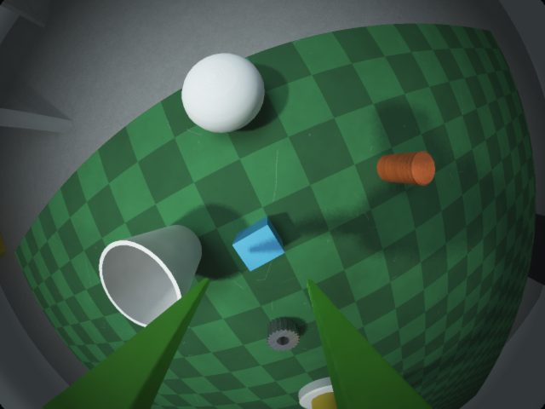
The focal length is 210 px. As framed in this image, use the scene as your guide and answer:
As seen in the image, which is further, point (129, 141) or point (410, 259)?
point (410, 259)

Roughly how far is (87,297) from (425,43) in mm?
618

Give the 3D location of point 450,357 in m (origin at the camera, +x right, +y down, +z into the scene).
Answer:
(0.410, 0.353, 0.265)

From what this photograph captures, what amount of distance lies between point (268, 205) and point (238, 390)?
309mm

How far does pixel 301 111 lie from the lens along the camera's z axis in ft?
0.609

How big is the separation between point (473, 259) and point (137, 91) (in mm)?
1386

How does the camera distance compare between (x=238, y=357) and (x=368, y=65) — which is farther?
(x=238, y=357)

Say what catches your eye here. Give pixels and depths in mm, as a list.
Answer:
- cylinder [407, 168]: 143 mm
- cup [145, 276]: 163 mm
- ball [223, 93]: 122 mm
- block [258, 244]: 169 mm
- gear [282, 330]: 196 mm

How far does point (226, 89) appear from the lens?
0.121m

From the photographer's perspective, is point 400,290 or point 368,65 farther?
point 400,290

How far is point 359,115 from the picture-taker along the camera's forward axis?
187mm

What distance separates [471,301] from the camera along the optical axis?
9.35 inches

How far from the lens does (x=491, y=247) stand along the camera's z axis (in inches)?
8.74

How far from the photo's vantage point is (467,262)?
222 mm

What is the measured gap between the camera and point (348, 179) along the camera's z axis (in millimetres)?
197

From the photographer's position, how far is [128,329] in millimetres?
221

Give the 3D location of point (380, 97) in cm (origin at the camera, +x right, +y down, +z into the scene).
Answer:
(11.5, -11.4, 18.4)

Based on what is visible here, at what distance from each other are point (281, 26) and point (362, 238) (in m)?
1.122
